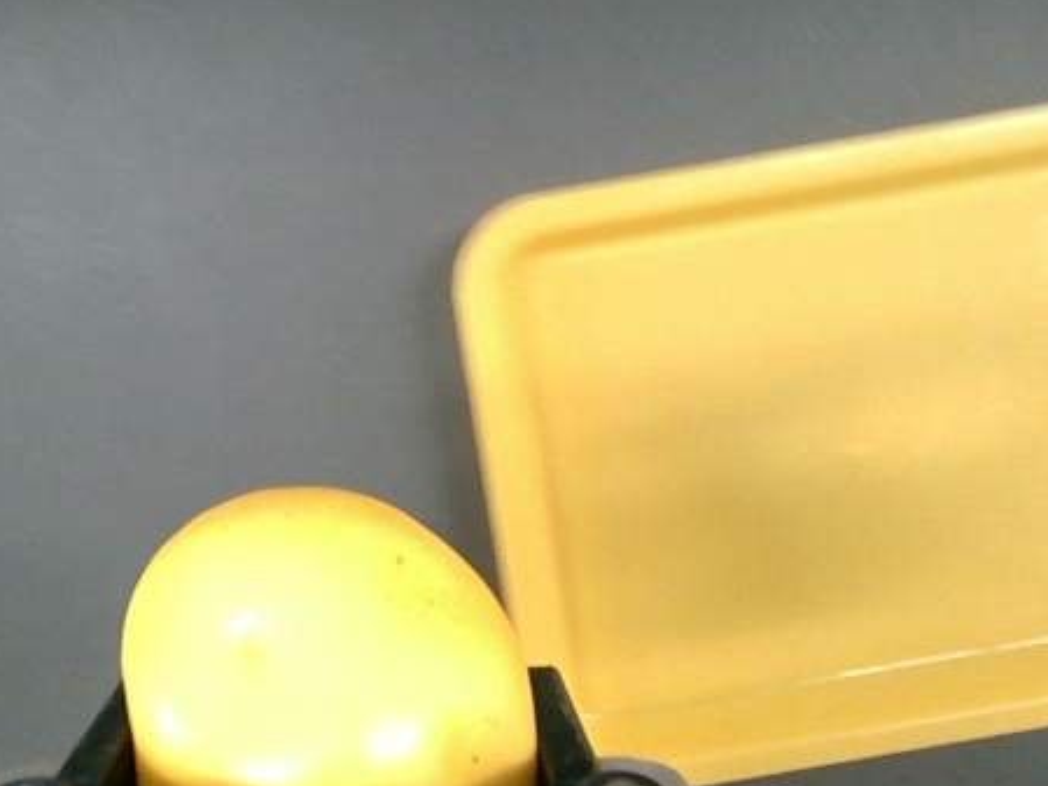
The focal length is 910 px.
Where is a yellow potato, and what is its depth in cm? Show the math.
Position in the image: (327, 670)
Edges: (131, 721), (533, 721)
Size in the image = 533 − 131 = 402 px
True size ≈ 5.9 cm
Distance from the camera = focal length × true size / size in the image = 910 × 5.9 / 402 = 13.4 cm
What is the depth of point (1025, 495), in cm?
40.3
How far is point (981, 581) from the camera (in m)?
0.409
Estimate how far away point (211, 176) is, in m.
0.376
